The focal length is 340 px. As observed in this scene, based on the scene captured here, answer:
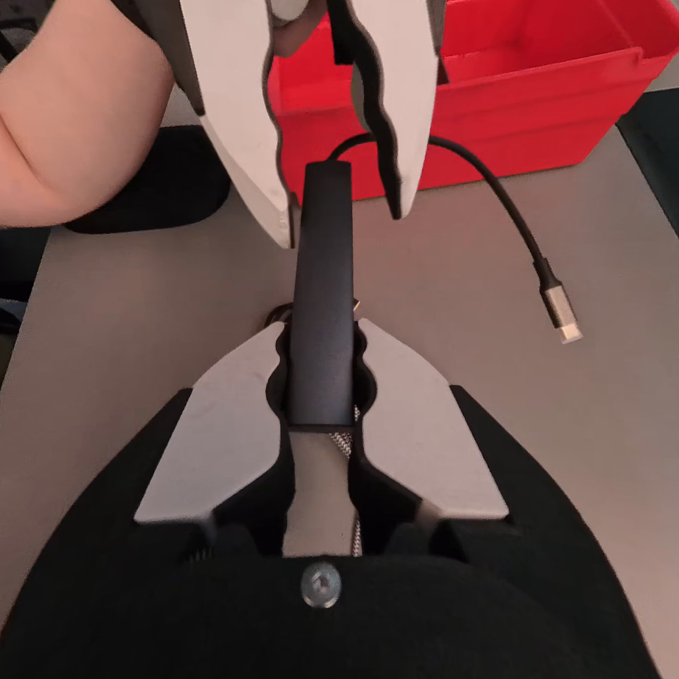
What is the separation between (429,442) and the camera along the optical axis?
78 mm

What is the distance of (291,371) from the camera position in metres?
0.11

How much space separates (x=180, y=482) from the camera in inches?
2.65

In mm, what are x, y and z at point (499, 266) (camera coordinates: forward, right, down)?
(297, 135, -61)

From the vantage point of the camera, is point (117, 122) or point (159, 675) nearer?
point (159, 675)

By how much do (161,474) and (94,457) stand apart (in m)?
0.25

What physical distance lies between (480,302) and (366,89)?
7.70 inches

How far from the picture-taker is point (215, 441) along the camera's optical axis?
0.08m

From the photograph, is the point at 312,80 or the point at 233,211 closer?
the point at 233,211

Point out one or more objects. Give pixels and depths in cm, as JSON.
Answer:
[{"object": "grey table", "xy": [139, 335], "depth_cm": 29.4}, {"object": "long dark grey hub", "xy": [322, 290], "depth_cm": 12.2}, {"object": "loose silver USB-C plug", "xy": [563, 317], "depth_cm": 17.6}, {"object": "red divided bin", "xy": [537, 83], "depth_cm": 24.2}]

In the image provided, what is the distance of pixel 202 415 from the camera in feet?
0.28

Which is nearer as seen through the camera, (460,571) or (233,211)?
(460,571)

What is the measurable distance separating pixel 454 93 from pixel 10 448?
423 mm

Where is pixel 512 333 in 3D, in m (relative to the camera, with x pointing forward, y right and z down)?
(0.273, 0.134, -0.004)

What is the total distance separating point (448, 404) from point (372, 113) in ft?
0.37

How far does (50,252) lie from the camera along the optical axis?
33.7 cm

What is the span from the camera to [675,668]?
191mm

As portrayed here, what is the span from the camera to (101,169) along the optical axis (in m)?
0.28
